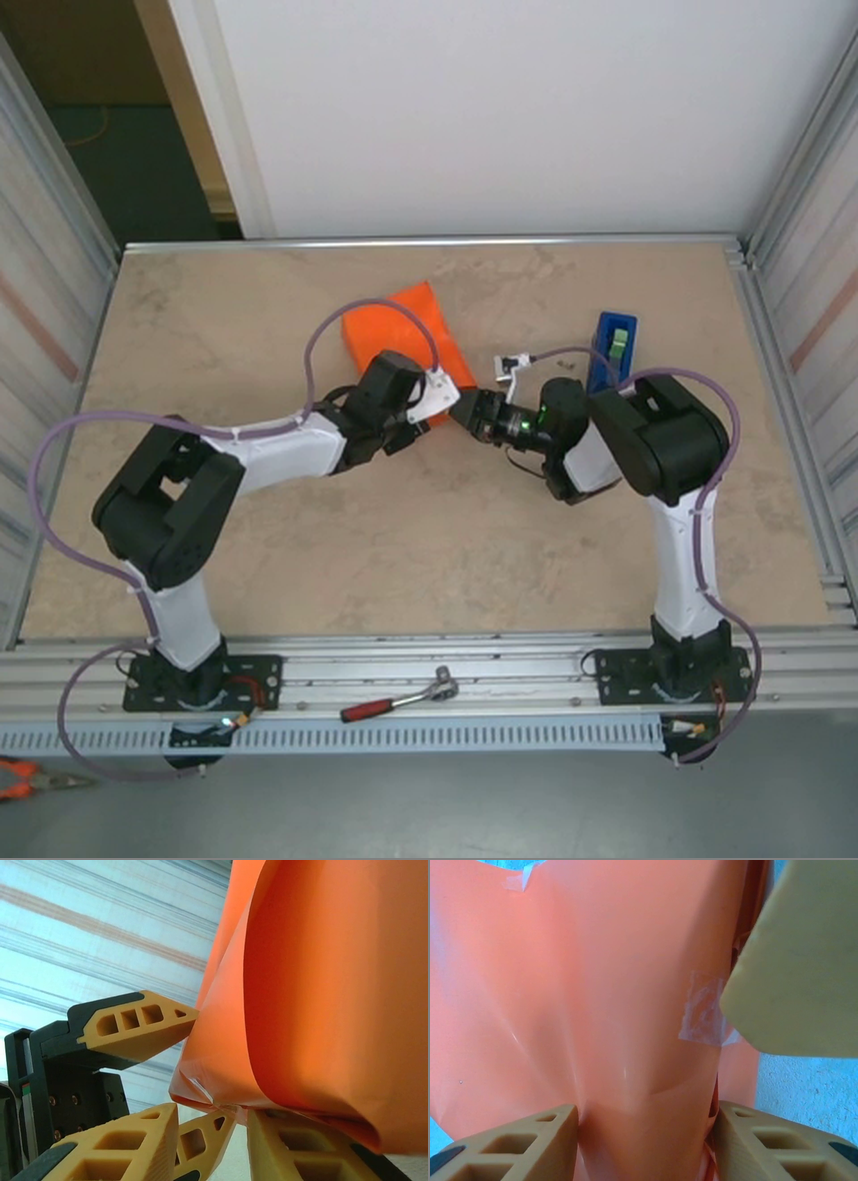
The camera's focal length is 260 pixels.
### alignment move for the taped paper near (597,994)?
Left 16 mm, then up 40 mm

### How far forward along the gripper's pointing direction does the taped paper near (597,994) sit relative to the gripper's fingertips?
16 mm

